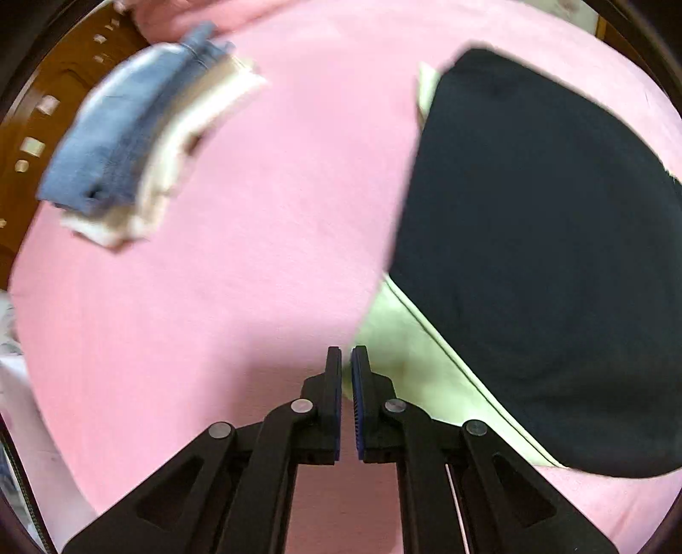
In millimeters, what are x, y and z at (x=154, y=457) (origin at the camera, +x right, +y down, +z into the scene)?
(-140, 127, 131)

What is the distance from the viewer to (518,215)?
12.6 cm

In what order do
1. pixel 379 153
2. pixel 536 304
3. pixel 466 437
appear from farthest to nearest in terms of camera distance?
pixel 379 153 → pixel 536 304 → pixel 466 437

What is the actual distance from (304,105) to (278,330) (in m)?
0.188

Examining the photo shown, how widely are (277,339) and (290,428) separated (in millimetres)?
80

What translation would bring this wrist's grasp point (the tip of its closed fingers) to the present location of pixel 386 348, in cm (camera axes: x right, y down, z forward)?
(2.4, -0.5, -0.2)

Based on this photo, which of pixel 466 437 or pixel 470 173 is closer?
pixel 466 437

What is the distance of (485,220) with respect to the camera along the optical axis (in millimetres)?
133

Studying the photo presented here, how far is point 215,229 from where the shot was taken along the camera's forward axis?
0.552 feet

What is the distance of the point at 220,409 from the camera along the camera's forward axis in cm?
13.4

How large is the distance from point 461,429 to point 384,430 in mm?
23

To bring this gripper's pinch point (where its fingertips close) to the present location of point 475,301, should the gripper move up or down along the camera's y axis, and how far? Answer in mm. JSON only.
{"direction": "up", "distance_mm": 28}

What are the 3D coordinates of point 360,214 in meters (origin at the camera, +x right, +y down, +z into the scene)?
(0.012, -0.044, 0.148)

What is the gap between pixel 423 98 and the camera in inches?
6.63

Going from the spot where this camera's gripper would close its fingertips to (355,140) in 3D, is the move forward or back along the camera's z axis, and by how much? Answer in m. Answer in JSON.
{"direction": "forward", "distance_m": 0.032}

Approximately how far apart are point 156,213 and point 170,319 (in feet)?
0.351

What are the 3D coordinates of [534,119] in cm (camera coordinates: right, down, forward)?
(16.3, -14.2, 13.8)

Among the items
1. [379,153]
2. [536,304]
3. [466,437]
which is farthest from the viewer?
[379,153]

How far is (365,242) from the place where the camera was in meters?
0.144

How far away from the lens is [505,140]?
14.0 cm

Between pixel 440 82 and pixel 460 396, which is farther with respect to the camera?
pixel 440 82

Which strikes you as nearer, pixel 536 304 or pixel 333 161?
pixel 536 304

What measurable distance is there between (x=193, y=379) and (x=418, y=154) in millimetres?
208

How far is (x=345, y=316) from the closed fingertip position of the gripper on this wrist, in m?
0.022

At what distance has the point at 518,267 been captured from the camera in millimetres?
122

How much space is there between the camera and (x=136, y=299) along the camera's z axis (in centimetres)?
17.1

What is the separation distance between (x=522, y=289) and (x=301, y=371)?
12.9 centimetres
